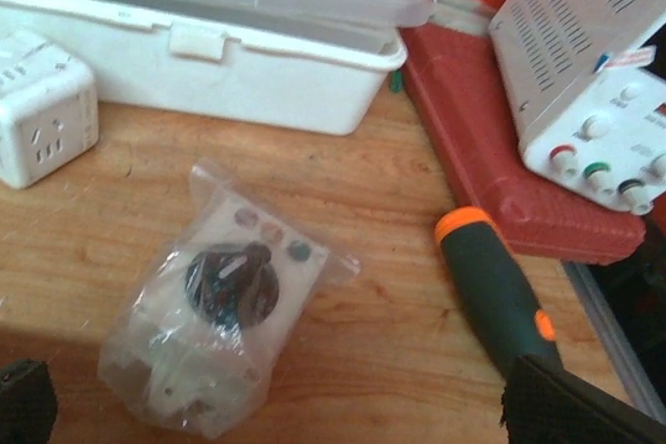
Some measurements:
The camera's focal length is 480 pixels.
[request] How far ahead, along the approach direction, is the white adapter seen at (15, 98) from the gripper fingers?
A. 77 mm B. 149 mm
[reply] B. 149 mm
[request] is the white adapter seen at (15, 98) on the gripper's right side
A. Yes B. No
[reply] B. No
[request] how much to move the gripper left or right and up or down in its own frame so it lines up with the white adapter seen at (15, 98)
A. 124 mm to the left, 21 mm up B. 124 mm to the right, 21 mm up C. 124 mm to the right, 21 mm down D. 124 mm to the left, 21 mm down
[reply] A. 124 mm to the left, 21 mm up
